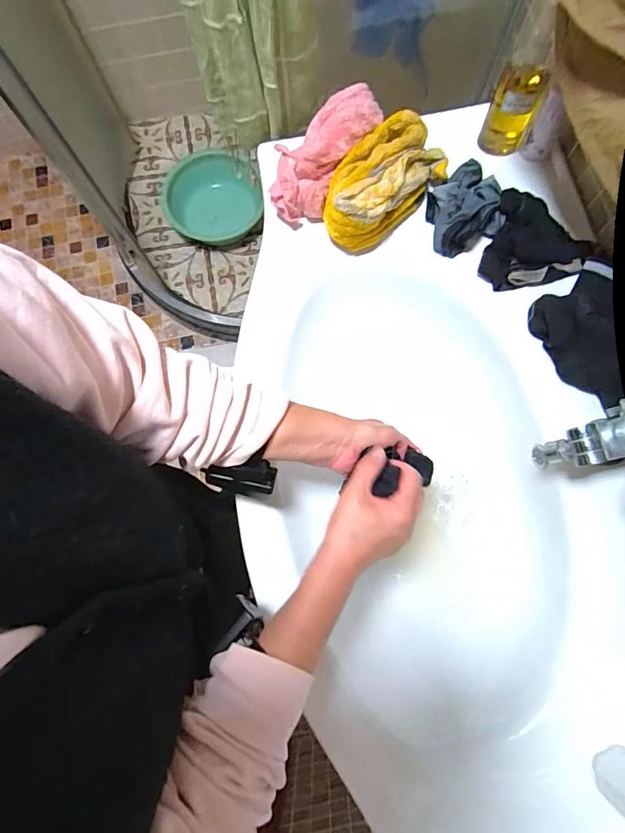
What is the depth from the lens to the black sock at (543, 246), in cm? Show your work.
Edge pixels: (483, 250), (594, 250)
Physical size across the view ≈ 14.4 cm
Apparent size = 594 - 483 = 111 px
Focal length ≈ 440 px
Depth = focal length * physical size / apparent size = 440 * 14.4 / 111 = 57.1 cm
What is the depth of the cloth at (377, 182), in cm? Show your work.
Edge pixels: (326, 230), (427, 134)
Physical size across the view ≈ 17.9 cm
Apparent size = sqrt((427 - 326)^2 + (230 - 134)^2) = 139 px
Depth = focal length * physical size / apparent size = 440 * 17.9 / 139 = 56.7 cm
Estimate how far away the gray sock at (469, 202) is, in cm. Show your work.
Edge pixels: (469, 159), (469, 251)
Physical size across the view ≈ 12.2 cm
Apparent size = 251 - 159 = 92 px
Depth = focal length * physical size / apparent size = 440 * 12.2 / 92 = 58.3 cm
